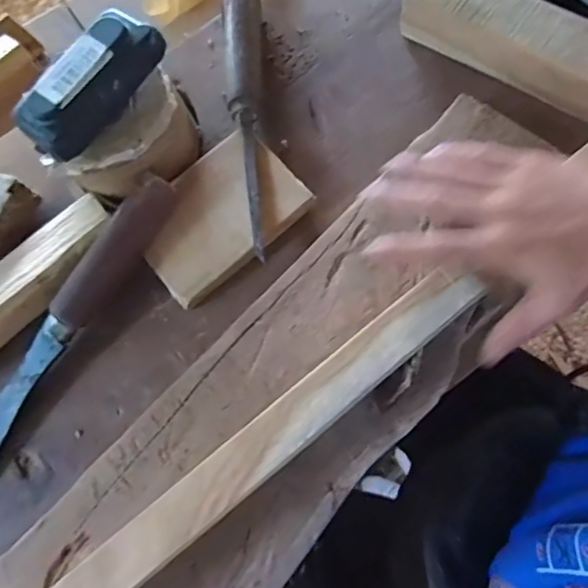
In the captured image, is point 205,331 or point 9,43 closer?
point 205,331

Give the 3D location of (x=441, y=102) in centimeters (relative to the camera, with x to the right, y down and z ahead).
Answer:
(11.9, -15.5, 43.4)

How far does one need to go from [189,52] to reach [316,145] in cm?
15.3

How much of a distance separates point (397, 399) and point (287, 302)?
0.312 feet

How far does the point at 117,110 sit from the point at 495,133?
26.4 cm

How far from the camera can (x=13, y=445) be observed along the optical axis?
41.8cm

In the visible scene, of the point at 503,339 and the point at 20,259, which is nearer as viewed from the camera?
the point at 503,339

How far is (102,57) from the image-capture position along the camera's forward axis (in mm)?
354

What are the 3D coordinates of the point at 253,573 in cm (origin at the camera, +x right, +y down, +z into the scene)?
(-2.2, 16.1, 35.0)

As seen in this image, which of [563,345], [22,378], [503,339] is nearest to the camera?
[503,339]

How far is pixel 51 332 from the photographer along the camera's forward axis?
39.7 centimetres

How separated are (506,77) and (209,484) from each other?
1.168 ft

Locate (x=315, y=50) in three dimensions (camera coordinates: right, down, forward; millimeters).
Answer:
(18, -206, 455)

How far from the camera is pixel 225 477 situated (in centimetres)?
32.1

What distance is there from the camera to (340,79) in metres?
0.44

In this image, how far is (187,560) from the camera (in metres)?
0.35

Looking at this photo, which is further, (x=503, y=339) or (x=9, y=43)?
(x=9, y=43)

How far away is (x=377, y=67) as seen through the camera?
0.44 meters

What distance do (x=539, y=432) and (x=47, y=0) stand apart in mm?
1755

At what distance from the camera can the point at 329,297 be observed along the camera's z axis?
379mm

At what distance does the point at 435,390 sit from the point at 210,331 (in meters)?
0.16

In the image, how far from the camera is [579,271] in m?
0.30

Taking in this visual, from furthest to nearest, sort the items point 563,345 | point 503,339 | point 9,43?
1. point 563,345
2. point 9,43
3. point 503,339
